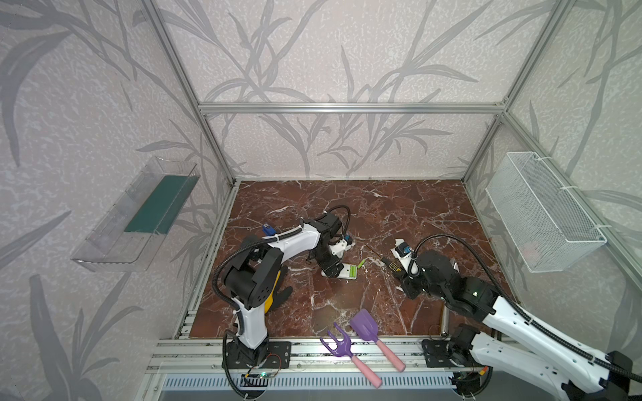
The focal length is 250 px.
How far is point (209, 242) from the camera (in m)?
1.079
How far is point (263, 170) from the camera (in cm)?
126.1
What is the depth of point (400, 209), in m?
1.131
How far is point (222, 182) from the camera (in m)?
1.229
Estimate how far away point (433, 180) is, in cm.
125.0
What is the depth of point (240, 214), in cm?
111.5
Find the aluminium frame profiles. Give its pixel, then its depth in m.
(236, 181), 1.279 m
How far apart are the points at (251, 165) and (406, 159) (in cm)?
76.7
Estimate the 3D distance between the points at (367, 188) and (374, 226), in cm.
22.4
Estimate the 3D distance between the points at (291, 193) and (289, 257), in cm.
64.2
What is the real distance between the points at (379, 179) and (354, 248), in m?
0.431
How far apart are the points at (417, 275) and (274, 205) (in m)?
0.727
